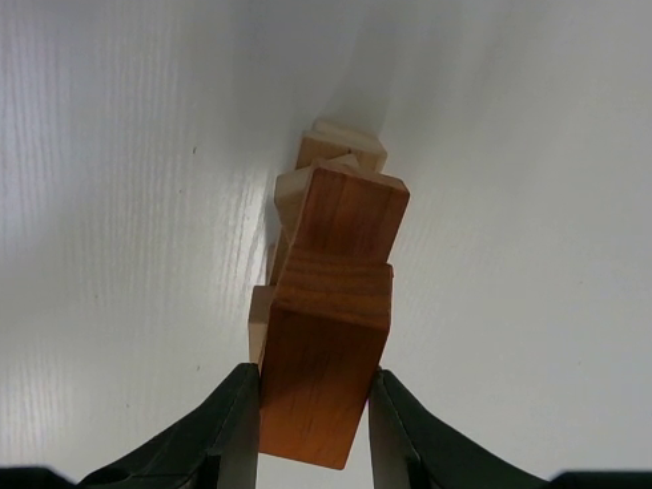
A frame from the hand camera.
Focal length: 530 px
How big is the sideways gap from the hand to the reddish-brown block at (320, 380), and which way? right 0.2 centimetres
